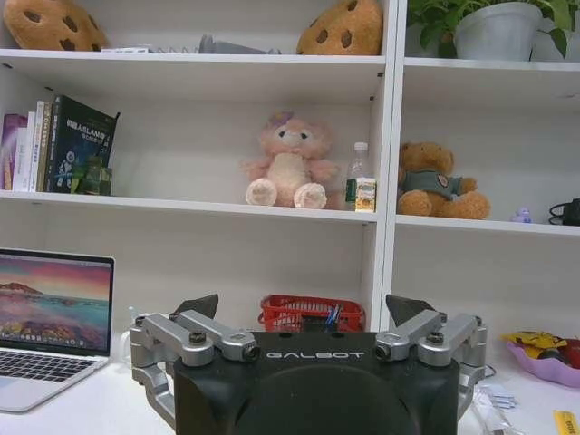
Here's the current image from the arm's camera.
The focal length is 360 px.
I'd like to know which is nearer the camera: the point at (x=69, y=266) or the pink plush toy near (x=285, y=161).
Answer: The point at (x=69, y=266)
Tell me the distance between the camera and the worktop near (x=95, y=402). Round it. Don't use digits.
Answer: Fifty-five centimetres
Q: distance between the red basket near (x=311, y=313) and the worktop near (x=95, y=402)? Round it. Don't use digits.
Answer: Forty-four centimetres
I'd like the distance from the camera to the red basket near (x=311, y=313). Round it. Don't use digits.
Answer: Eighty centimetres
